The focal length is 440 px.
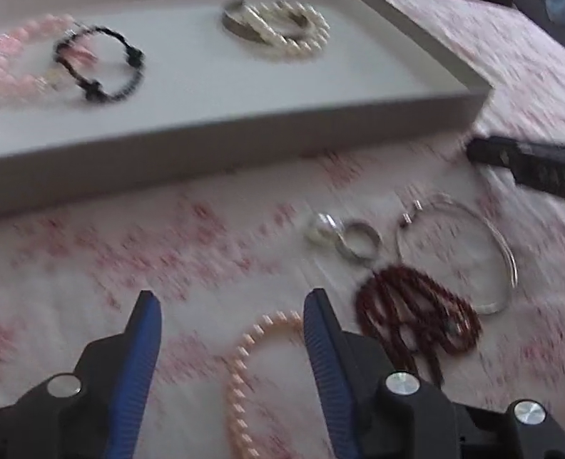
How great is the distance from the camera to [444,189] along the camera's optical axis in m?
0.24

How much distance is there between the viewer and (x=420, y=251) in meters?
0.20

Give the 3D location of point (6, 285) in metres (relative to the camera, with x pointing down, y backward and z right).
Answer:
(0.023, -0.141, -0.103)

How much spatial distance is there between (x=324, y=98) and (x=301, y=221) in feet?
0.34

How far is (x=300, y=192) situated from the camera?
209 mm

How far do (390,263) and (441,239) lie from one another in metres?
0.04

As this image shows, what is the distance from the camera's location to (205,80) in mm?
246

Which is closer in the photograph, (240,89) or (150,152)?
(150,152)

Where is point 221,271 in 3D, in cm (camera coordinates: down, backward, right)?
(1.7, -17.1, -2.4)

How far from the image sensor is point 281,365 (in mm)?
152

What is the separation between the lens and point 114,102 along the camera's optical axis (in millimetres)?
216

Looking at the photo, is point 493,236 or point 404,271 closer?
point 404,271

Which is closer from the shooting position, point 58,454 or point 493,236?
point 58,454

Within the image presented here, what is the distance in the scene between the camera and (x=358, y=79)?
28.9cm

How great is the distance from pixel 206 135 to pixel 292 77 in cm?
11.7

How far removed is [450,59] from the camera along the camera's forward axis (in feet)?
0.95

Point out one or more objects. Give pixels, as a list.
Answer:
- thin silver bangle (484, 244)
- dark red bead strand (414, 311)
- peach pearl bracelet (274, 415)

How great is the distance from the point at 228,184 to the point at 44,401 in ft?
0.47
